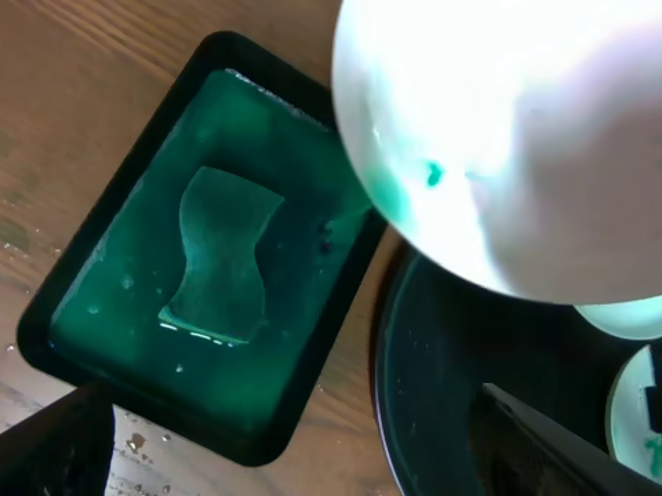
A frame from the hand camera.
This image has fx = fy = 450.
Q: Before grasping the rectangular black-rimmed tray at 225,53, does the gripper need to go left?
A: yes
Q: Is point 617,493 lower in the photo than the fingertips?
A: yes
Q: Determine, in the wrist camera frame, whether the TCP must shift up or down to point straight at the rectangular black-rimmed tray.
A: up
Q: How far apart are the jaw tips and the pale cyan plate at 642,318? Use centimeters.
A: 44.3
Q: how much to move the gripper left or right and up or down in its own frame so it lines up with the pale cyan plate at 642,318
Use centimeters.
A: right: 31.8 and down: 16.1
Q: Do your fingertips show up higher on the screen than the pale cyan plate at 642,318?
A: no
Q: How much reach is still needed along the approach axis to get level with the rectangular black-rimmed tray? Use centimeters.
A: 30.5
